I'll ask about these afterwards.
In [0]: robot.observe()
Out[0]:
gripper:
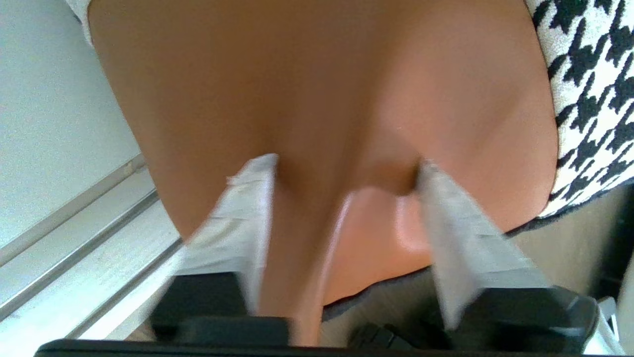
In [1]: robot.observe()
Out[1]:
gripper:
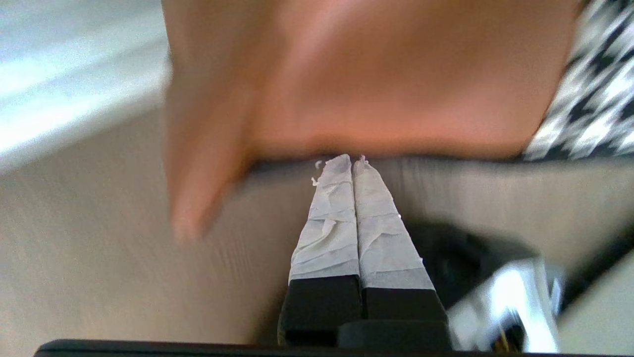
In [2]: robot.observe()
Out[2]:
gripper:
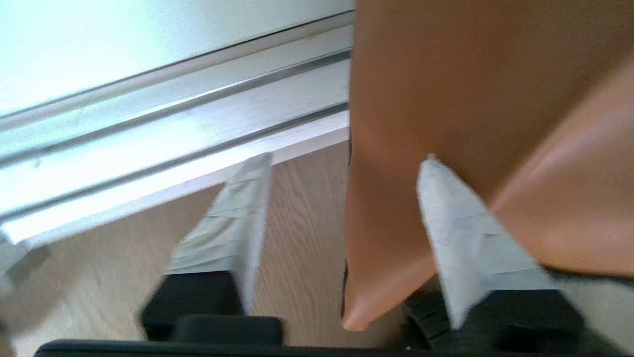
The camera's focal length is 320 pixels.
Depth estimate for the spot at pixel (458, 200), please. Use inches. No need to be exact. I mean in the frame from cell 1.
I'd say 27 in.

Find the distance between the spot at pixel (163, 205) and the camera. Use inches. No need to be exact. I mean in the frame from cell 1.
Maybe 16 in.

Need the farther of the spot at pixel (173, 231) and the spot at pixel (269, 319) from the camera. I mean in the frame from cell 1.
That would be the spot at pixel (269, 319).

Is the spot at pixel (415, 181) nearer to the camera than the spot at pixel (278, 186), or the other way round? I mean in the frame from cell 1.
The spot at pixel (278, 186) is closer.

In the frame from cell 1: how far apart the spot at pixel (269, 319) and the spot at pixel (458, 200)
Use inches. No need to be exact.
Roughly 18 in in a straight line.

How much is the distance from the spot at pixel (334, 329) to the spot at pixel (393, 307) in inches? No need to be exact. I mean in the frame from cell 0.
~4 in

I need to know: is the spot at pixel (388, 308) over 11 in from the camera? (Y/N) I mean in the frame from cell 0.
Y

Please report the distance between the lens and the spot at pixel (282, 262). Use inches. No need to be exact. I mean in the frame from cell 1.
Close to 21 in.

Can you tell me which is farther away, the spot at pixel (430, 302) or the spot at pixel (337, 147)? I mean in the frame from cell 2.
The spot at pixel (430, 302) lies farther out.

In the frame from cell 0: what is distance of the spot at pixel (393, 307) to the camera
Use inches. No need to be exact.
Close to 21 in.

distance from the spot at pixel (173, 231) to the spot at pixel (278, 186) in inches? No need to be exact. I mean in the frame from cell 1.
roughly 6 in

